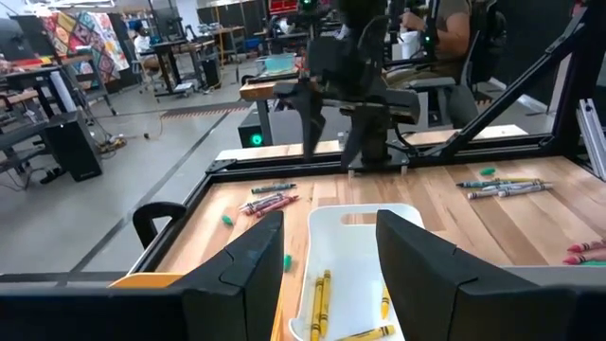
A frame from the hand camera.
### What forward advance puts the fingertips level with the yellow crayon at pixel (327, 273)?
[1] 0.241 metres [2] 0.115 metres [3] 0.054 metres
[1] 0.241 metres

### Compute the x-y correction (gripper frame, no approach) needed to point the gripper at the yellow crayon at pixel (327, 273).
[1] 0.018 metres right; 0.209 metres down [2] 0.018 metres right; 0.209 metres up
[1] 0.018 metres right; 0.209 metres down

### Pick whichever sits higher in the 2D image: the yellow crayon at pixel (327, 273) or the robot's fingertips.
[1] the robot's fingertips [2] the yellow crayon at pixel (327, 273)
[1] the robot's fingertips

